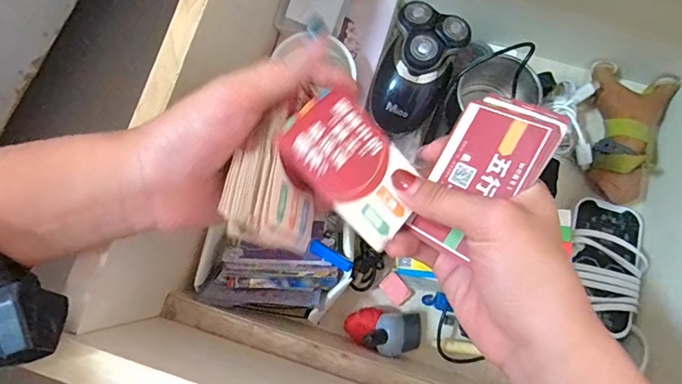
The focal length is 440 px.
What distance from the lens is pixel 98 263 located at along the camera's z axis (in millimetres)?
231

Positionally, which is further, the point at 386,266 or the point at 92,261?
the point at 386,266

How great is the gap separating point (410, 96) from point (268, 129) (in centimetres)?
17.5

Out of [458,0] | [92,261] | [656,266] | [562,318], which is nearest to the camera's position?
[562,318]

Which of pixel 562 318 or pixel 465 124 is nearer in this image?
pixel 562 318

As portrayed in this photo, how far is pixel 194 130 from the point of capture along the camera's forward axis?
199mm

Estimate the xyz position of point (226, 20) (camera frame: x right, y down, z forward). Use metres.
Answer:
(-0.074, -0.110, 0.284)

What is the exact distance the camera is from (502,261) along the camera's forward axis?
191mm

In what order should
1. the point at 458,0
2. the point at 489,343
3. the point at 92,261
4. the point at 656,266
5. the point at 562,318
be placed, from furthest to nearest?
the point at 458,0 → the point at 656,266 → the point at 92,261 → the point at 489,343 → the point at 562,318

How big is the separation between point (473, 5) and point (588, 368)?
33.0 cm

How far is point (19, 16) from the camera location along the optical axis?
1.178ft

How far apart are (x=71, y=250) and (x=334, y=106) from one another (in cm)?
15.0

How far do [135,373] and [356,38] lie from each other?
0.304m

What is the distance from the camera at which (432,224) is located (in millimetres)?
239

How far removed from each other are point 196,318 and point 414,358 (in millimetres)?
182

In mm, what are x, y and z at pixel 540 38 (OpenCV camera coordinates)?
(182, -140, 402)

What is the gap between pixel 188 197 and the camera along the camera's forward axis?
21.8 cm

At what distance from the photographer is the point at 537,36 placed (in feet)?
1.319

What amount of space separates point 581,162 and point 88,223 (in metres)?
0.366

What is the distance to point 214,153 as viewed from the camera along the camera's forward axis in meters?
0.211

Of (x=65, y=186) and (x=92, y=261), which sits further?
(x=92, y=261)

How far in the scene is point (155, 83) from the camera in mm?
248

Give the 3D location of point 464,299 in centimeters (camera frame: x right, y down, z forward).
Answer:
(6.3, 5.5, 22.6)
